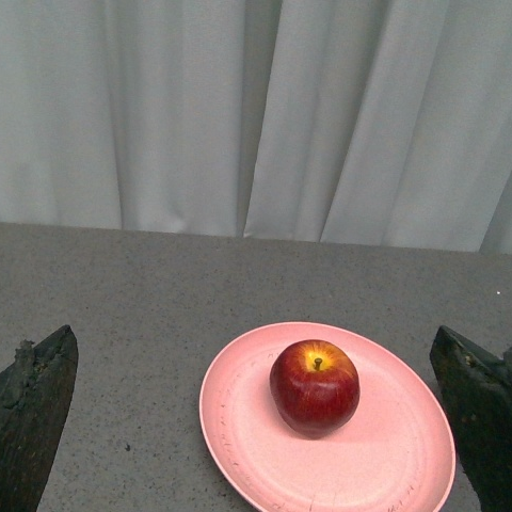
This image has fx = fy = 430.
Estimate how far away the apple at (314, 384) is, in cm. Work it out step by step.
Actual size ≈ 8.0 cm
Edges: (293, 343), (336, 428)
Size in pixels = √((336 − 293)² + (428 − 343)²) = 95 px
Depth = focal length × actual size ÷ size in pixels = 430 × 8.0 ÷ 95 = 36.2 cm
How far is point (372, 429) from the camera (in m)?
0.398
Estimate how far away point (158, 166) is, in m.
0.646
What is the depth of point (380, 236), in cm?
69.4
